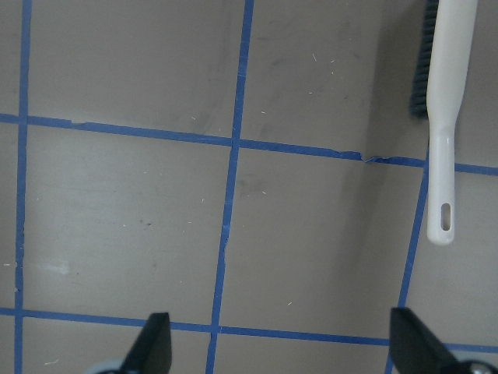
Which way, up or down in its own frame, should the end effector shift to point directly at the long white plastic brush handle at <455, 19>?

Go up.

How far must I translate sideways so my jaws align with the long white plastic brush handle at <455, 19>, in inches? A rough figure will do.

Approximately 8 in right.

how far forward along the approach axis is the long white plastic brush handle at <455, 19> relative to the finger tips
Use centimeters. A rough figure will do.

22 cm forward.

